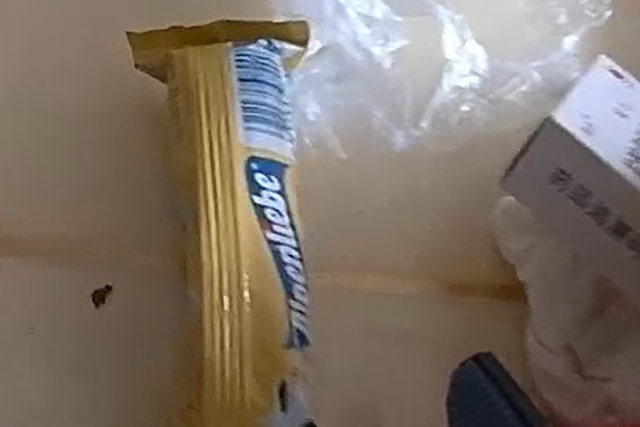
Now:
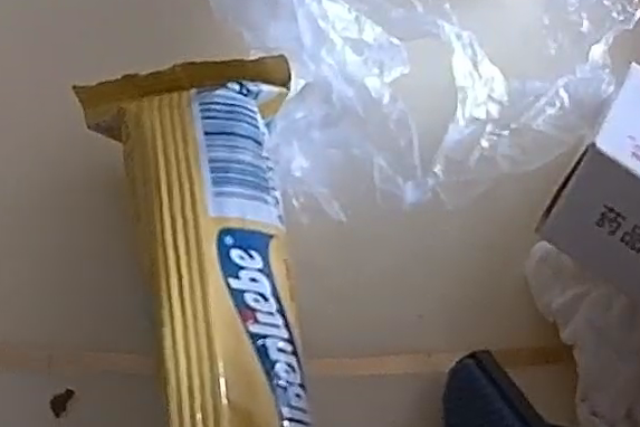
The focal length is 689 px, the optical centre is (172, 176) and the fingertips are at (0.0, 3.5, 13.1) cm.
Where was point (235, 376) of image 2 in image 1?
[255, 272]
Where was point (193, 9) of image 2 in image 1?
out of view
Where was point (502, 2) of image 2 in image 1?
out of view
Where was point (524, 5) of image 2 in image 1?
out of view
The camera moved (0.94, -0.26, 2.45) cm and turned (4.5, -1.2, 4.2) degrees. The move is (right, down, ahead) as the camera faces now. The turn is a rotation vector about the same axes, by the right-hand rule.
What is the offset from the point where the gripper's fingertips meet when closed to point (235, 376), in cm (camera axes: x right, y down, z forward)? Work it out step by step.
Match in image 1: (255, 272)
Lens distortion: small
Without the rotation = (255, 272) rotated by (-4.5, 1.2, -4.2) degrees = (280, 321)
Parallax in y = 321 − 376 = -55 px
Pixels from centre = 321 − 176 = 145 px
Depth = (focal length × move down − pixels from centre × move ahead) ÷ parallax = (689 × (-0.26) − 145 × 2.45) ÷ (-55) = (-179.14 − 355.25) ÷ (-55) = -534.39 ÷ (-55) = 9.7 cm
Right of the camera = (x − centre x) × depth ÷ focal length = (235 − 172) × 9.7 ÷ 689 = 0.9 cm
Down from the camera = (y − centre y) × depth ÷ focal length = (376 − 176) × 9.7 ÷ 689 = 2.8 cm
From the fingertips = (right, down, depth) − fingertips = (0.9, 2.8, 9.7) − (0.0, 3.5, 13.1) = (0.9, -0.7, -3.4) cm
Would closing now pinch that exact spot? maybe
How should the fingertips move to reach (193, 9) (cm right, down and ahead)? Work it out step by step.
Match in image 1: out of view, so can't triangulate
Estimated depth ≈ 15.8 cm
Right of the camera = (x − centre x) × depth ÷ focal length = (193 − 172) × 15.8 ÷ 689 = 0.5 cm
Down from the camera = (y − centre y) × depth ÷ focal length = (9 − 176) × 15.8 ÷ 689 = -3.8 cm
From the fingertips = (right, down, depth) − fingertips = (0.5, -3.8, 15.8) − (0.0, 3.5, 13.1) = (0.5, -7.3, 2.7) cm
Would closing now pinch that exact spot? no
